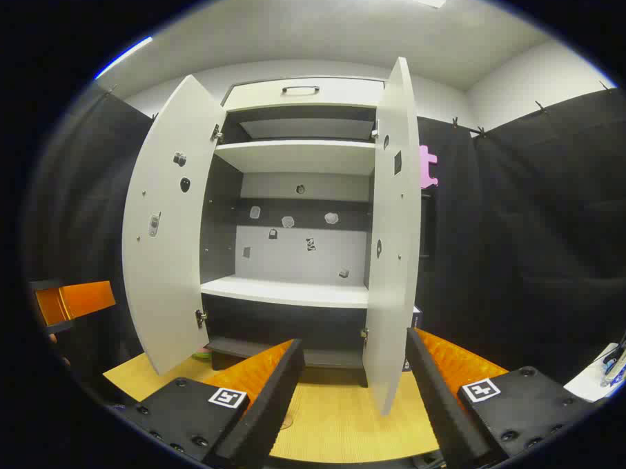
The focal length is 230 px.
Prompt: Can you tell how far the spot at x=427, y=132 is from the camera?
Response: approx. 967 mm

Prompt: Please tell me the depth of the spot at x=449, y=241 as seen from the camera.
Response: approx. 903 mm

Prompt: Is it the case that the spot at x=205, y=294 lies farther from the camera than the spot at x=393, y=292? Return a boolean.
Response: true

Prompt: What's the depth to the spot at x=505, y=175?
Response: approx. 750 mm

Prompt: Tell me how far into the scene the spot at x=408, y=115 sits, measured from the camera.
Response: approx. 253 mm

